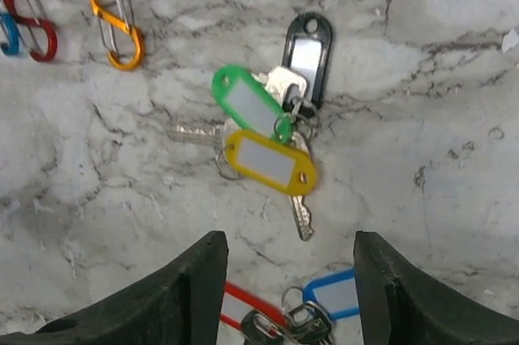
Input: A vertical partition drawn in the image halfway between the green tag seen at (242, 98) and the blue-tagged key seen at (332, 291) splits the picture in two. Which part holds the green tag seen at (242, 98): left or right?
Output: Left.
Input: Moving a pointer leftward across the image, is the blue-tagged key seen at (332, 291) reached after the green tag seen at (242, 98)?
Output: No.
